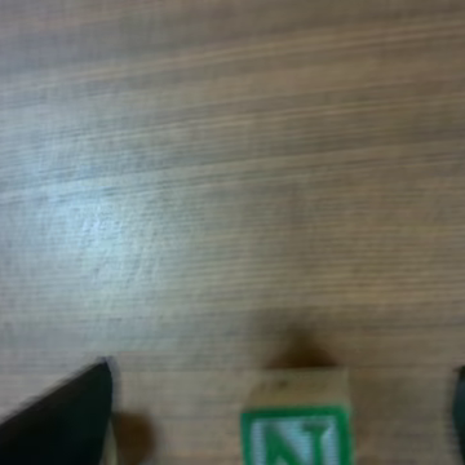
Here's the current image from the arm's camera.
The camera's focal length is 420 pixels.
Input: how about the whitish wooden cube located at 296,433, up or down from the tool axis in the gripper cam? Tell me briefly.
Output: Looks like down.
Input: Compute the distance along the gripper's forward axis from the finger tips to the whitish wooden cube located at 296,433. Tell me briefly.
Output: 0.008m along the approach axis.
